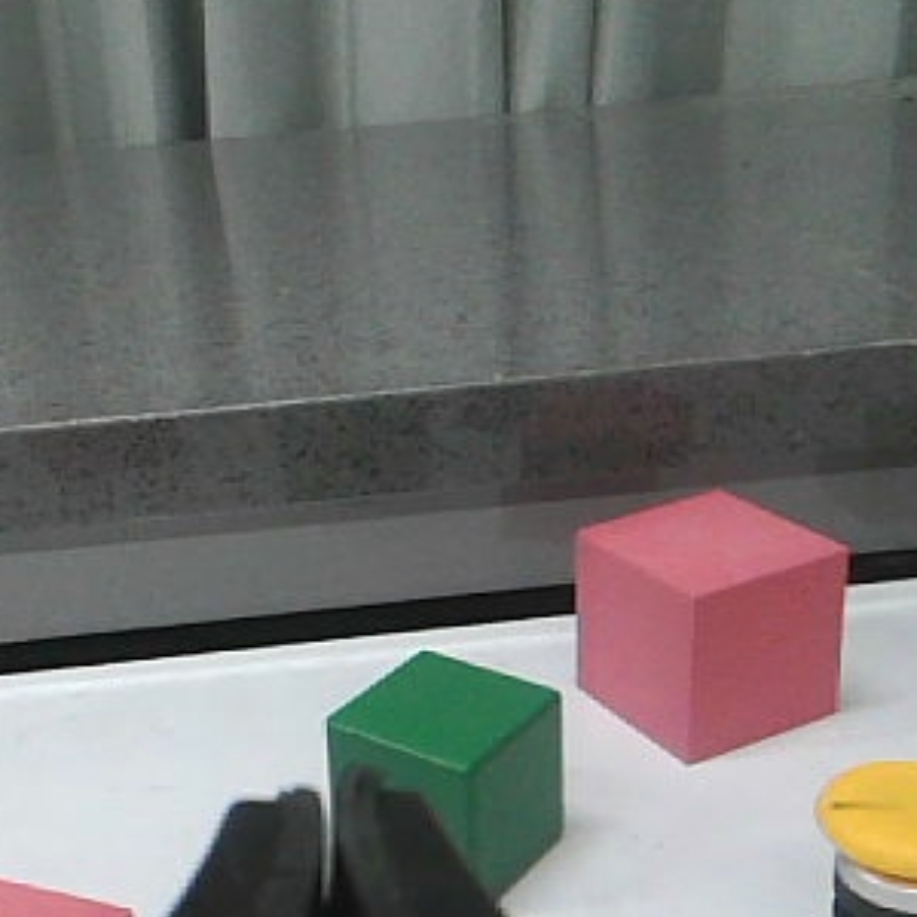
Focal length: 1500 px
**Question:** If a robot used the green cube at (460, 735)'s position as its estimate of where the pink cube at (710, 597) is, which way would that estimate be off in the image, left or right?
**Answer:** left

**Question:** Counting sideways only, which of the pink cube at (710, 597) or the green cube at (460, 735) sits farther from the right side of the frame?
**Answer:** the green cube

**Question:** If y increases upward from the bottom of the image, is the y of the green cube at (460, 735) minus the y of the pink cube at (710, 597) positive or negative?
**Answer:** negative

